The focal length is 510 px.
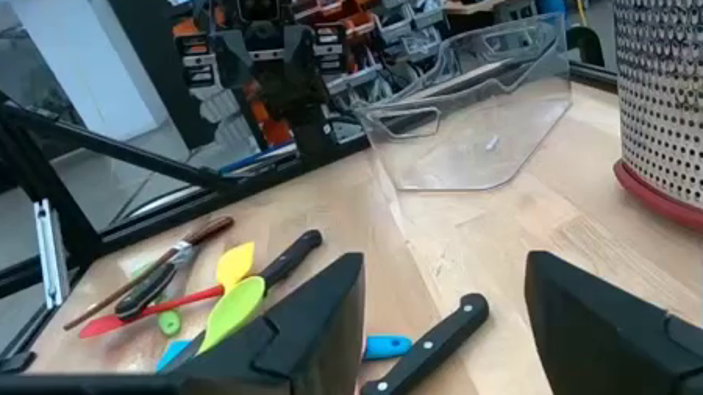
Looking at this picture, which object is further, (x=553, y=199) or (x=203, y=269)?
(x=203, y=269)

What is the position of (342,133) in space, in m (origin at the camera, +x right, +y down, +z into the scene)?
(-0.011, -0.096, 0.758)

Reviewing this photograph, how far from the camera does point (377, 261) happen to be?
45.7cm

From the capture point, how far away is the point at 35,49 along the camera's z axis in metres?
4.212

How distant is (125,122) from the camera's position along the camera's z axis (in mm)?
4494

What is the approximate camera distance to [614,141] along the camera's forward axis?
0.471 m

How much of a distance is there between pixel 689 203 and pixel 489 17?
87.72 inches

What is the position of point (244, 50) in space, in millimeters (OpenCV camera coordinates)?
(-109, -153, 532)

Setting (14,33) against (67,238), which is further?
(14,33)

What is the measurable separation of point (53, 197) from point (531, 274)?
0.754m

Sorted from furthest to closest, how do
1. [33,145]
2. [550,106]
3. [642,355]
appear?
[33,145], [550,106], [642,355]

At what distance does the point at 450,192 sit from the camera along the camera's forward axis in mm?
516

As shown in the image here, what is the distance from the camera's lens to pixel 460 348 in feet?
1.062

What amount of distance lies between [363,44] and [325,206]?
5.740ft

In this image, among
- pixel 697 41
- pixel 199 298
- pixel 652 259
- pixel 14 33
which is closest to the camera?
pixel 697 41

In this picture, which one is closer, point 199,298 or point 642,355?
point 642,355

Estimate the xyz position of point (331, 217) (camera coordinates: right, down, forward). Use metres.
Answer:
(-0.020, 0.022, 0.575)

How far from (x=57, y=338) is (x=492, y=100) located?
1.827ft

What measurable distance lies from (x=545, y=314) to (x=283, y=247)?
0.476m

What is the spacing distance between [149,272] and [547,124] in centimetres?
48.8

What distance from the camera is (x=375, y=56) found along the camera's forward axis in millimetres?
2257

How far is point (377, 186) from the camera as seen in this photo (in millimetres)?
602

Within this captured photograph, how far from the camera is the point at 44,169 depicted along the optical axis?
0.705m
